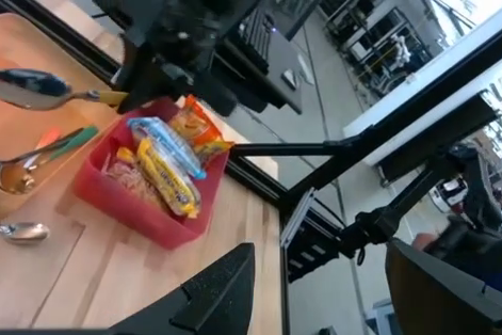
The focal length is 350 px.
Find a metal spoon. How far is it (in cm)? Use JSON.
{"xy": [30, 89], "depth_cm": 29.1}
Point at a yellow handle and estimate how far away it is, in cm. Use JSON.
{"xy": [111, 97], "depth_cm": 36.4}
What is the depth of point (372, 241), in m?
0.929
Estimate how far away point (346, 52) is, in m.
5.621
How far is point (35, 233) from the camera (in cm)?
39.8
